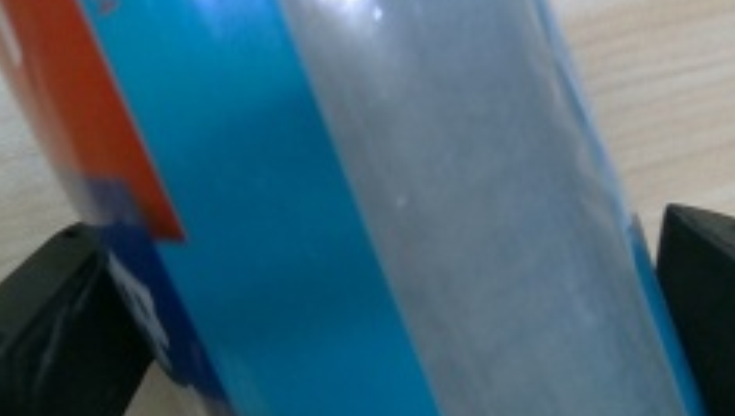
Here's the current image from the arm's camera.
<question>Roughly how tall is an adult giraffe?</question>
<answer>An adult giraffe is usually about 4.5 to 5.5 metres tall.</answer>
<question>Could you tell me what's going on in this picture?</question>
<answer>It is a blurry close-up of a shiny, colourful package between two black gripper fingers, with a pale wood-grain surface behind it.</answer>
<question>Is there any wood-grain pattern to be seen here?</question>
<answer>Yes, there is.</answer>
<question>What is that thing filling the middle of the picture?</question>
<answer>It is a shiny package or container with bright blue and silvery-grey bands.</answer>
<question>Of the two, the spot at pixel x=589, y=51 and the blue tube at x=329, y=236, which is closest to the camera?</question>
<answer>The blue tube at x=329, y=236</answer>
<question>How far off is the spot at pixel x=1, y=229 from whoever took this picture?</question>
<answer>About 10.4cm</answer>
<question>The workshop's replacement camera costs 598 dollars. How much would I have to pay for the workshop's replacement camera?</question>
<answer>The replacement camera costs 598 dollars.</answer>
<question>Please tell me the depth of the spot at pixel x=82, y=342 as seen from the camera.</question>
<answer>About 7.2cm</answer>
